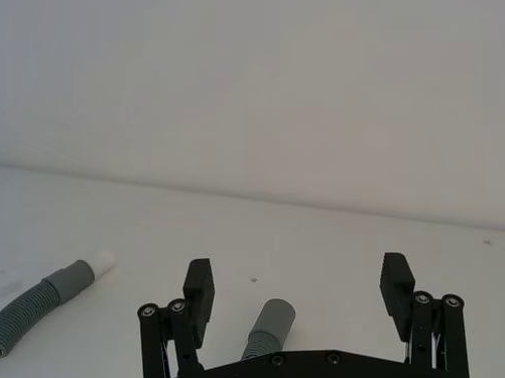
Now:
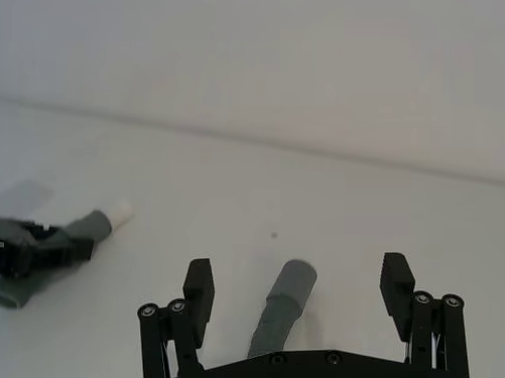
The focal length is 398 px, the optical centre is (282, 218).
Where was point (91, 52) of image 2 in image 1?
[79, 114]
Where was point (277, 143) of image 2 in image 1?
[255, 194]
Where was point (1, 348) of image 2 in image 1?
out of view
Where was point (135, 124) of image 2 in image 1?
[120, 179]
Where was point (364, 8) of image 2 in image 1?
[328, 73]
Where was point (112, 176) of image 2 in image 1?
[97, 228]
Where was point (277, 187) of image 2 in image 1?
[256, 235]
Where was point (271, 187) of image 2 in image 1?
[250, 235]
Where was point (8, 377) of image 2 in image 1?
out of view
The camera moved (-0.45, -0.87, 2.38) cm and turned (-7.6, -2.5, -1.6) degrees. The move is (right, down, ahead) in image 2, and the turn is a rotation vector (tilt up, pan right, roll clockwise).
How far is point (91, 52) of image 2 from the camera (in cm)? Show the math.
In image 1: (79, 114)
Lens distortion: small
With the camera's turn undone = (79, 114) rotated by (7.6, 2.5, 1.6) degrees = (96, 53)
Disparity in x = 96 - 91 = 5 px, too small to triangulate
Estimated depth: about 47.5 cm
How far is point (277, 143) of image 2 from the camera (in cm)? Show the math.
In image 1: (255, 194)
Lens distortion: small
With the camera's turn undone = (255, 194) rotated by (7.6, 2.5, 1.6) degrees = (274, 140)
Disparity in x = 274 - 277 = -3 px, too small to triangulate
Estimated depth: about 49.3 cm
